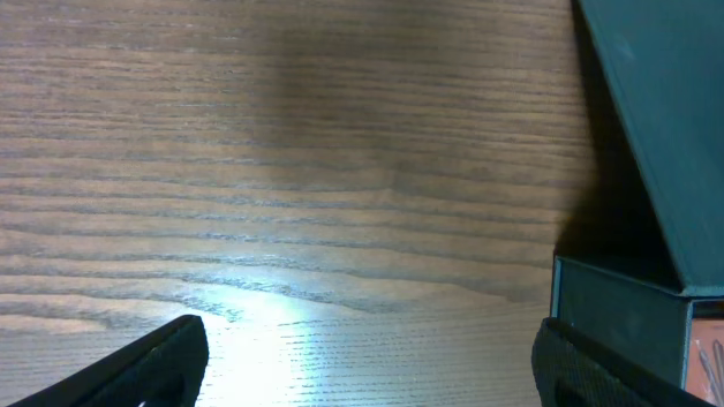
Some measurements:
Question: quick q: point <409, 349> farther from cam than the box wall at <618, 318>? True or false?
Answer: true

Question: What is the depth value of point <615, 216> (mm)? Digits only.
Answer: 226

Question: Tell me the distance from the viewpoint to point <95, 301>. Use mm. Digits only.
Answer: 193

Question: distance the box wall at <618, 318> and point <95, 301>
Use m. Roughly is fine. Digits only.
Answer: 0.26

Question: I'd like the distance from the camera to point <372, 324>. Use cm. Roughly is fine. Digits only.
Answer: 21

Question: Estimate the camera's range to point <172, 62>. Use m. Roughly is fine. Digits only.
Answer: 0.19

